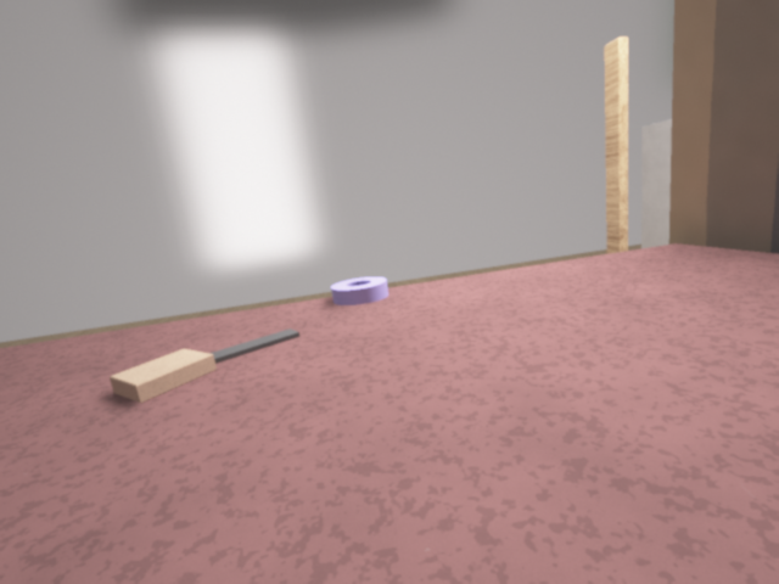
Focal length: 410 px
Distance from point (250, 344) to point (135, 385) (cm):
10
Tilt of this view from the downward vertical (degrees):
77
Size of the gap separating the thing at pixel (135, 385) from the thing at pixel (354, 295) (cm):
19
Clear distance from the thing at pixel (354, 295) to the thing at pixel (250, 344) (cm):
10
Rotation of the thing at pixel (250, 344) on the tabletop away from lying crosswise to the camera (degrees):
38
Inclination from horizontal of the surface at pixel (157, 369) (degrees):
1
